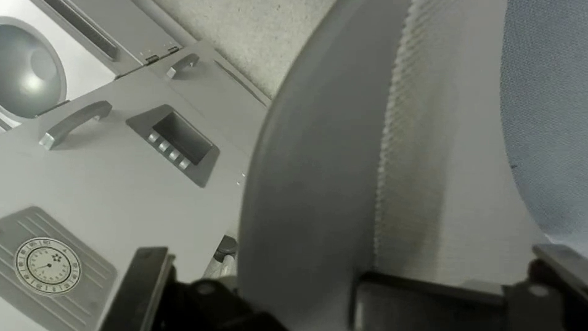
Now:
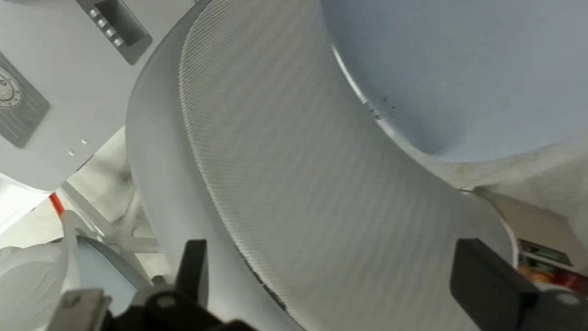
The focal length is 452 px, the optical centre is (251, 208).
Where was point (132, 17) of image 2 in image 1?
[193, 130]
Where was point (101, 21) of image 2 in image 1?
[162, 145]
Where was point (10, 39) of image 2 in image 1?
[62, 195]
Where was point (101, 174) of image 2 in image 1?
hidden
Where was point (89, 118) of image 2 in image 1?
hidden
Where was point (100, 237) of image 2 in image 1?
out of view
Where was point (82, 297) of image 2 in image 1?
on the gripper
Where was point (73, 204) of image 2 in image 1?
hidden
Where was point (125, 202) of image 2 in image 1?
hidden
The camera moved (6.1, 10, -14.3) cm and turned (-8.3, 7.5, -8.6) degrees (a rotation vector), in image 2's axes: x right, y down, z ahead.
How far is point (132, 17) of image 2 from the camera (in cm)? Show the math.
Same point in image 1: (193, 130)
Lens distortion: small
Without the rotation = (193, 130) rotated by (8.3, -7.5, 8.6) degrees = (147, 45)
Disparity in y = 45 - 17 = 28 px
Pixels from centre = 45 - 208 = -163 px
Depth = (focal length · move down - pixels from centre · move ahead) / disparity = (452 · 10 - (-163) · (-14.3)) / 28 = (4520 - 2330.9) / 28 = 2189.1 / 28 = 78.2 cm
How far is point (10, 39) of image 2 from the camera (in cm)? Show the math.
Same point in image 1: (62, 195)
Lens distortion: small
Without the rotation = (62, 195) rotated by (8.3, -7.5, 8.6) degrees = (-7, 90)
Disparity in y = 90 - 39 = 51 px
Pixels from centre = 90 - 208 = -118 px
Depth = (focal length · move down - pixels from centre · move ahead) / disparity = (452 · 10 - (-118) · (-14.3)) / 51 = (4520 - 1687.4) / 51 = 2832.6 / 51 = 55.5 cm
